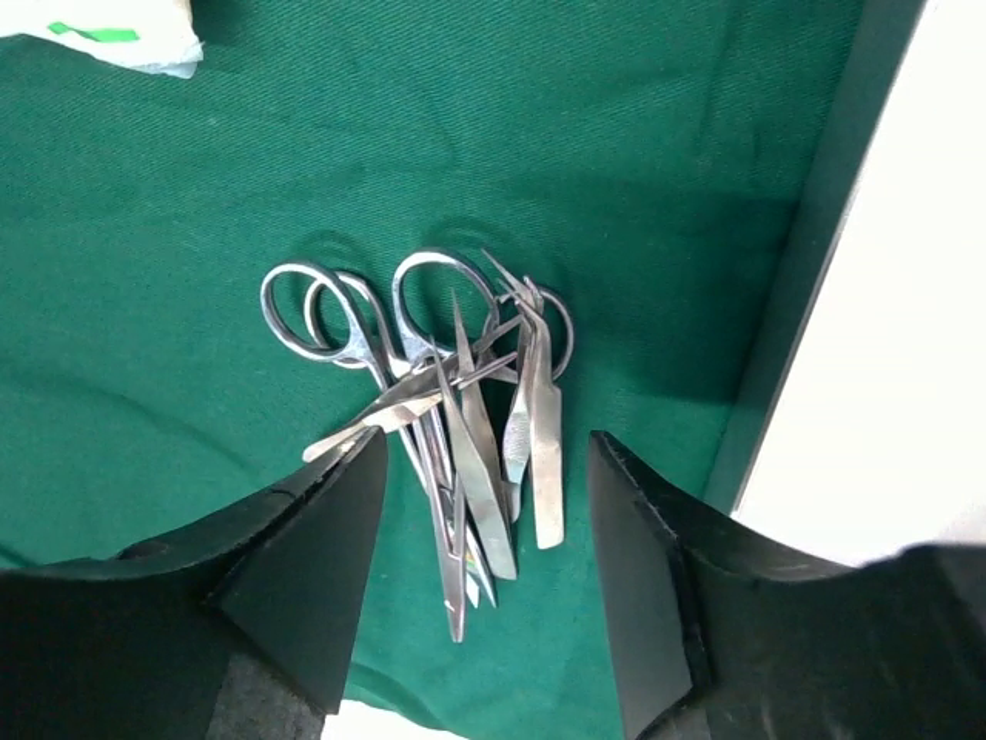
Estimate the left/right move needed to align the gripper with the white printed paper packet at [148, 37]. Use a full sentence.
The lateral shift required before the jaws line up with the white printed paper packet at [148, 37] is 6.4cm to the left.

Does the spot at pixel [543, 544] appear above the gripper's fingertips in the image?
No.

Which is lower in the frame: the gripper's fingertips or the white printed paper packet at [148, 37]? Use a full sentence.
The gripper's fingertips are lower in the frame.

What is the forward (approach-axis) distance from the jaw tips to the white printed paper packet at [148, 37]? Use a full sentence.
Depth-wise, along the approach, the white printed paper packet at [148, 37] lies in front of the fingers by 4.1cm.

